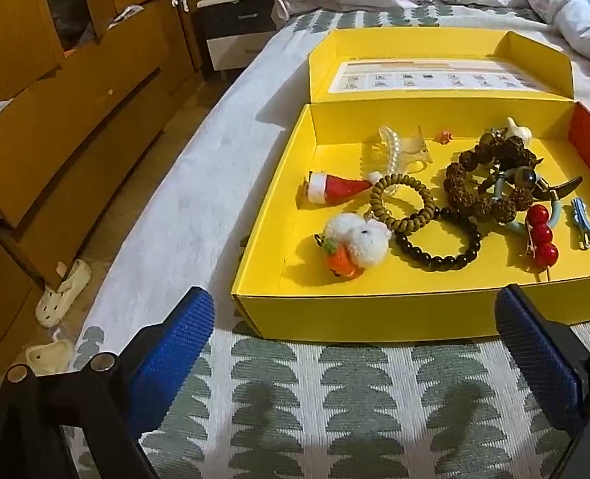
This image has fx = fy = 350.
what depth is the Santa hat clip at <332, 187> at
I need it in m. roughly 0.317 meters
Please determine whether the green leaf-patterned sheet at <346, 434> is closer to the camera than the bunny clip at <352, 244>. yep
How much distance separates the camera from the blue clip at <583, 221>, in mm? roughly 226 millimeters
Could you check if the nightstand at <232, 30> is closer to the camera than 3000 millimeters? yep
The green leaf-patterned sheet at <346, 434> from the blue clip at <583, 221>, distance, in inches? roughly 10.0 inches
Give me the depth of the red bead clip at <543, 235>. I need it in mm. roughly 220 millimeters
